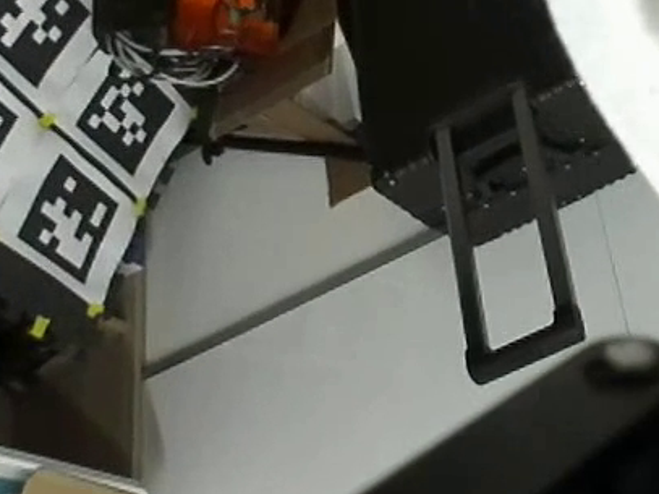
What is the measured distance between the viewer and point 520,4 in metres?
1.74

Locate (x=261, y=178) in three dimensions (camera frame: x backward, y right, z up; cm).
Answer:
(-231.0, -12.1, 13.0)

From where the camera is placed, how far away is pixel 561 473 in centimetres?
10.3

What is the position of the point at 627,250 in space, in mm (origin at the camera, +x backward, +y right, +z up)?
(-1762, 447, -8)

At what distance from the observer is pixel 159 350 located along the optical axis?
91.59 inches

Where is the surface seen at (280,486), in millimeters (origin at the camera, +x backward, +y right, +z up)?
(-2035, -69, -387)

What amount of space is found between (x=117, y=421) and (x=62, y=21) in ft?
2.32

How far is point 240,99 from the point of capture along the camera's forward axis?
2.04 meters

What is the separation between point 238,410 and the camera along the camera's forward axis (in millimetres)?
2149

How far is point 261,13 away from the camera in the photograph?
1910 millimetres

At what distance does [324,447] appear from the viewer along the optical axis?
1998mm

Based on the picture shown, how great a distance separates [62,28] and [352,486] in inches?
35.51

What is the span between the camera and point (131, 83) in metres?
2.23

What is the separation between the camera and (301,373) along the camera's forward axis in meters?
2.08

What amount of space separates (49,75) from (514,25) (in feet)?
2.66
